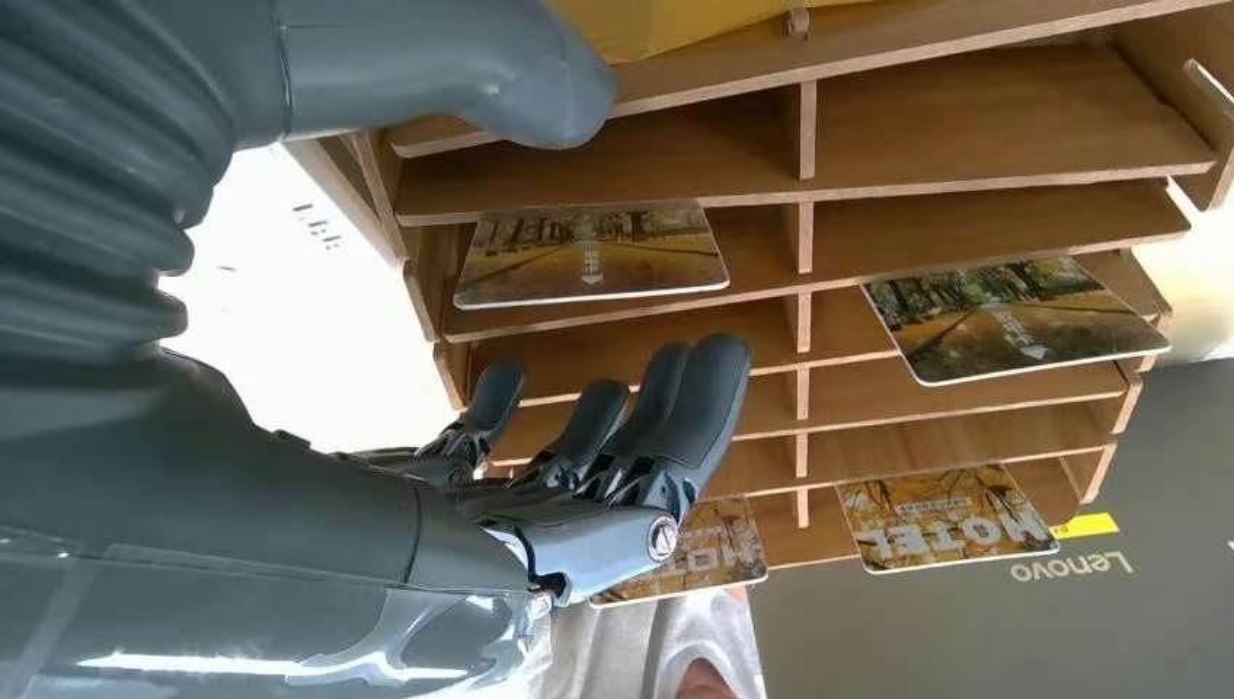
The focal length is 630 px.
the card located at (945, 517) camera range	18.9 cm
est. length of the card located at (945, 517)	5.3 cm
